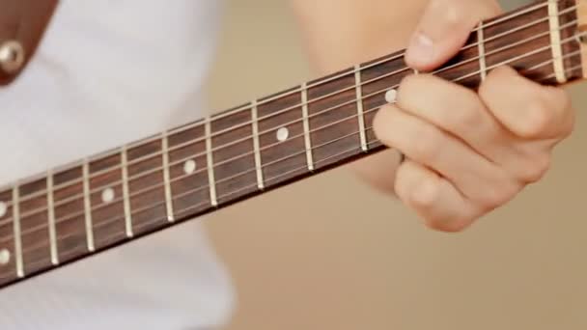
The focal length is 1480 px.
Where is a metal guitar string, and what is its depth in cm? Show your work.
Position in the image: (251, 185)
Edge pixels: (0, 277), (579, 65)
Span in the image = √((579 − 0)² + (277 − 65)²) = 617 px
Physical span ≈ 33.0 cm
Distance from the camera = focal length × physical span / span in the image = 1480 × 33.0 / 617 = 79.2 cm
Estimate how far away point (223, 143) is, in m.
0.821
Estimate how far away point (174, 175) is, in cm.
84.0
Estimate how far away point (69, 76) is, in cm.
93.8
